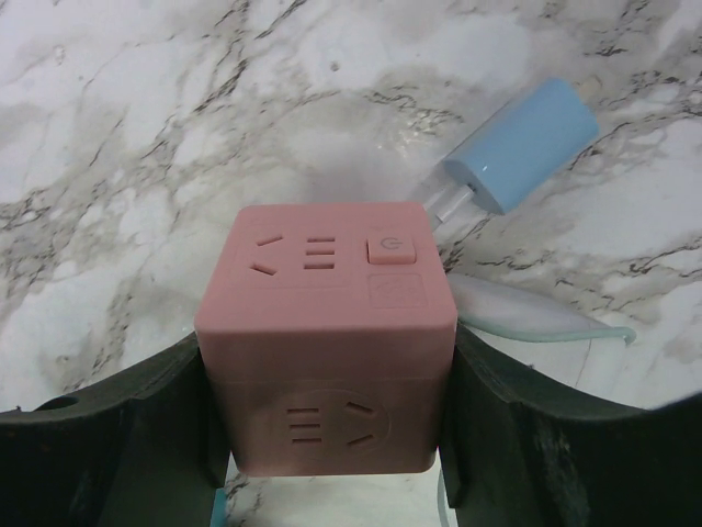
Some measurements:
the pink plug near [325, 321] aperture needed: 56 millimeters.
